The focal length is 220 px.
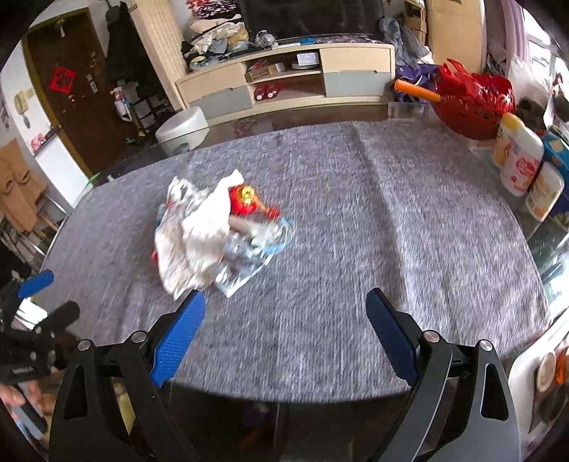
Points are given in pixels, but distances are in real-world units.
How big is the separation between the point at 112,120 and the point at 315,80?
81.05 inches

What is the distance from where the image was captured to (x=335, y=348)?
0.154 meters

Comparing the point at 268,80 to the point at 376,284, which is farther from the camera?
the point at 268,80

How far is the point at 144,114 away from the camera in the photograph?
160.2 centimetres

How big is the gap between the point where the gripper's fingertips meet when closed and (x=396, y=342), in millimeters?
73

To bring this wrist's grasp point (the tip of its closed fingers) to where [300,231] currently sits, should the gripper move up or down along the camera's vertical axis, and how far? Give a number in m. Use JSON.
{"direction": "up", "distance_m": 0.039}

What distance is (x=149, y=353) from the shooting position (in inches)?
2.44

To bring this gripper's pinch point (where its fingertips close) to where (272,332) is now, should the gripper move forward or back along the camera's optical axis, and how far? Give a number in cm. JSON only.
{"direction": "forward", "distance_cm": 4.4}

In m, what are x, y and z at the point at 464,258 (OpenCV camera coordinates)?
(0.185, 0.025, 0.168)

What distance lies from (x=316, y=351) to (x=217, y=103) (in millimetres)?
1607

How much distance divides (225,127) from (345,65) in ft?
3.658

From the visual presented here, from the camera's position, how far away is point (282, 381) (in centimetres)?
14.5

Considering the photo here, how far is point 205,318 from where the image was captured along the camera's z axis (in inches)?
7.51

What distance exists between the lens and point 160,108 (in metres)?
1.577

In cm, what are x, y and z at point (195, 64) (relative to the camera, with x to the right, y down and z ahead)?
(-65.5, -125.6, 116.7)

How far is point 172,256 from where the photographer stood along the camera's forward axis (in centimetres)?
20.4

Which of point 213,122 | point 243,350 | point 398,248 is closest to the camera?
point 243,350

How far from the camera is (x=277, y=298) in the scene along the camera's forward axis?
7.52 inches

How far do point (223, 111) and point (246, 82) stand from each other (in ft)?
0.891

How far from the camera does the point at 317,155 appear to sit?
1.009 feet

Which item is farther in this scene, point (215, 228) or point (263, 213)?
point (263, 213)

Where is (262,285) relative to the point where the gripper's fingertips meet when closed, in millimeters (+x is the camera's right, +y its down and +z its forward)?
(-21, 12, 72)

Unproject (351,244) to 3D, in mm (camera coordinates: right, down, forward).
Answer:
(66, 10, 209)

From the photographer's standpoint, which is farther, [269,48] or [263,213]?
[269,48]

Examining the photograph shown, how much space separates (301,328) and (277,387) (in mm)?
55

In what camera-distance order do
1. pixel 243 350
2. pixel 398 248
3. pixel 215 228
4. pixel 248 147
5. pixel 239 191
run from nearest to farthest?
pixel 243 350, pixel 398 248, pixel 215 228, pixel 239 191, pixel 248 147

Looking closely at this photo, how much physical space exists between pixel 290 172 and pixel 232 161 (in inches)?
4.48
